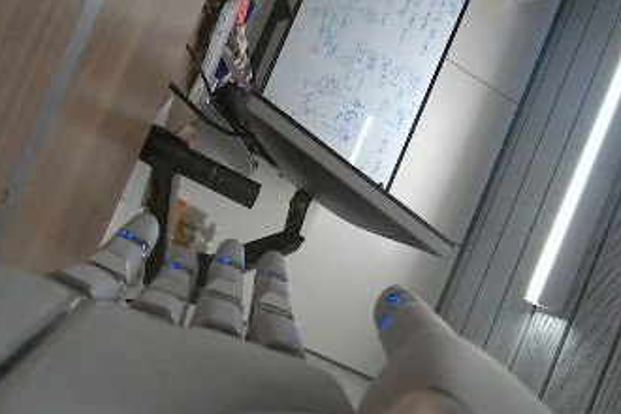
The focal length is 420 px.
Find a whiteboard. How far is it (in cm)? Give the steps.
Position in the image: (379, 12)
Edge pixels: (297, 17), (433, 76)
Size in pixels = √((433 - 297)² + (76 - 17)²) = 148 px
Physical size ≈ 75.1 cm
Distance from the camera = focal length × physical size / size in pixels = 420 × 75.1 / 148 = 213.1 cm
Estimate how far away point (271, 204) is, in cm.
229.4
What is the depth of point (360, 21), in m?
2.064
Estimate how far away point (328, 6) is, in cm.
202.8
